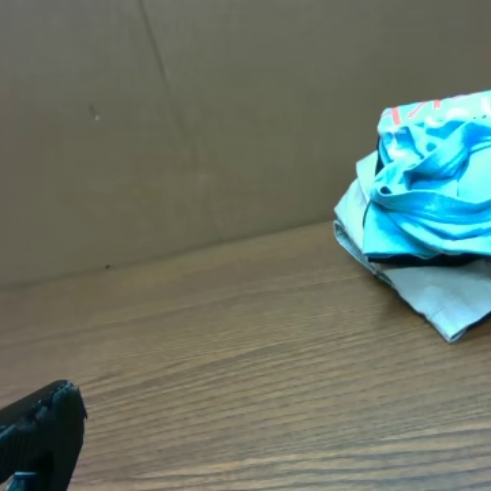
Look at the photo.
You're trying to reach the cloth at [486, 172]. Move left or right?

right

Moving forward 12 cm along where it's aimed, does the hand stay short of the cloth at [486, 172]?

yes

